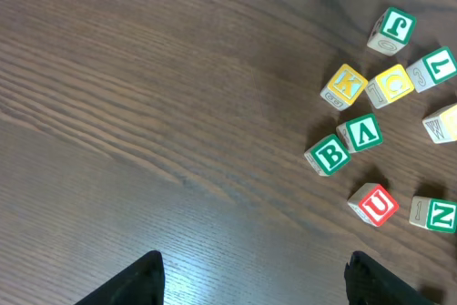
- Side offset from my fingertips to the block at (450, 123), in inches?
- 7.5 inches right.
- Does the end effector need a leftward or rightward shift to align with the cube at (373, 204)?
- Right.
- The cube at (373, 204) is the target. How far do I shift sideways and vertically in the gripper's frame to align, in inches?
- 4.5 inches right; 3.4 inches down.
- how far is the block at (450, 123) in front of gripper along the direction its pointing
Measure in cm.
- Approximately 20.4 centimetres.
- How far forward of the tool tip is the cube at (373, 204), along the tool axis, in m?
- Approximately 0.164 metres.
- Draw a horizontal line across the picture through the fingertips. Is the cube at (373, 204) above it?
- Yes.
